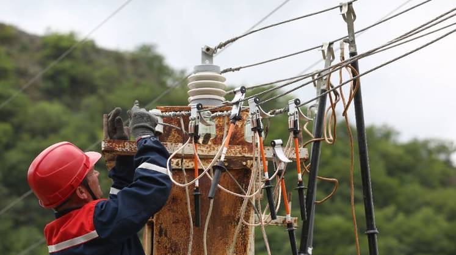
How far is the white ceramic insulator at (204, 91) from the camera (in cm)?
902.3
